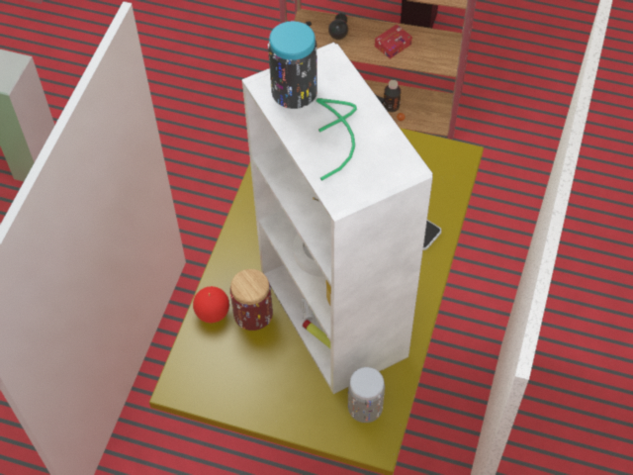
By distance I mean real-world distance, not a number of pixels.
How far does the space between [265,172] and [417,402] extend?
1.414 metres

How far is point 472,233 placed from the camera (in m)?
3.540

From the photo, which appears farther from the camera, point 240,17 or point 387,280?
point 240,17

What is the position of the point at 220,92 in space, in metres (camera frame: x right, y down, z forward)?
(-0.340, -0.510, 3.870)

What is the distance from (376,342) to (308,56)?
65.0 centimetres

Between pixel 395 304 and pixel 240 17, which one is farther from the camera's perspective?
pixel 240 17

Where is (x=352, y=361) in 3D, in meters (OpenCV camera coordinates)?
(0.071, 0.243, 2.147)

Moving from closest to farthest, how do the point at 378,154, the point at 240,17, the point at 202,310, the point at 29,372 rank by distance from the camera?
1. the point at 378,154
2. the point at 202,310
3. the point at 29,372
4. the point at 240,17

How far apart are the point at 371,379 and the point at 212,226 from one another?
1.552 m

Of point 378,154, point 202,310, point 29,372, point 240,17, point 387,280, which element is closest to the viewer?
point 378,154

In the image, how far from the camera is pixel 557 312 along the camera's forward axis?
3379mm

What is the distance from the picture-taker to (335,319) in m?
1.963

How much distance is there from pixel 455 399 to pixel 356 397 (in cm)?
117.8

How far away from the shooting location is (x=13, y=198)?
3632 mm

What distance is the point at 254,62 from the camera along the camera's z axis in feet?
12.937

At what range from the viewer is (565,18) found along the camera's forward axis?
159.29 inches

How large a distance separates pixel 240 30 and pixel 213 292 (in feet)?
6.434

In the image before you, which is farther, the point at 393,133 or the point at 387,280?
the point at 387,280

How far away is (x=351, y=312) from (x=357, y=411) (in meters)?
0.270

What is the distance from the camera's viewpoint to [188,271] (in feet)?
11.390

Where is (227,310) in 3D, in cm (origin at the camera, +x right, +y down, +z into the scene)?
(-18.5, 15.2, 229.1)

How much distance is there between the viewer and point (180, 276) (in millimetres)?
3462

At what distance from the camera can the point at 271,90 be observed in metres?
1.814
